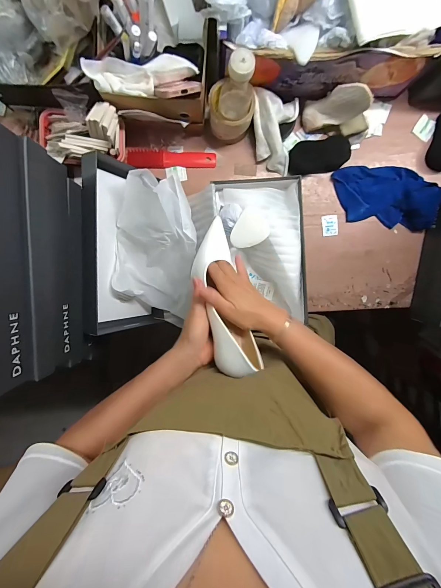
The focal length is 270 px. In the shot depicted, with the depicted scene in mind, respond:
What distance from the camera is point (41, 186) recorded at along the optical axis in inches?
13.84

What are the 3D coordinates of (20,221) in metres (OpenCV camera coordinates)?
(-0.236, -0.086, 0.323)

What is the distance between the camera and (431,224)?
598 mm

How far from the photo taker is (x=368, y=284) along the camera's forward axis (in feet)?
2.085

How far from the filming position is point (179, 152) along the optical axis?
1.983ft

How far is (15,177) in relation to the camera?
316mm

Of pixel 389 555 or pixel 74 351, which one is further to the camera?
pixel 74 351

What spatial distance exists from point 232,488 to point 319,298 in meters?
0.493

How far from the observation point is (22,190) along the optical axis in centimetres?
32.6

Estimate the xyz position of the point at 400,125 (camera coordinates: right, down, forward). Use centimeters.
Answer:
(39.7, -37.2, 60.5)

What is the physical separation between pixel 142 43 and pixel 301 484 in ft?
2.223

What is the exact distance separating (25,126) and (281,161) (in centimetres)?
54.0

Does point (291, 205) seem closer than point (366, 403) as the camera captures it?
No

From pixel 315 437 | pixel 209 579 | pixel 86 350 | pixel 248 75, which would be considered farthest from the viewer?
pixel 86 350

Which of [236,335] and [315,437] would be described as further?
[236,335]

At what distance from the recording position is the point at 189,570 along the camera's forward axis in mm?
171

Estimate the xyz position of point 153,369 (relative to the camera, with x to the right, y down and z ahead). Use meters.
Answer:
(-0.095, 0.106, 0.387)

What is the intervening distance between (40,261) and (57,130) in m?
0.335

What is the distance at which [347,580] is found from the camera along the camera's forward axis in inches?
6.70

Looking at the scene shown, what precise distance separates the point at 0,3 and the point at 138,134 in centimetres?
26.9

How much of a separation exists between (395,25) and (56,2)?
0.531 m

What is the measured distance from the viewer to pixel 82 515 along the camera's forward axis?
201 mm

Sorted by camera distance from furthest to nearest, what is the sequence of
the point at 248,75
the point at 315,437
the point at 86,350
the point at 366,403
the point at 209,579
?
1. the point at 86,350
2. the point at 248,75
3. the point at 366,403
4. the point at 315,437
5. the point at 209,579
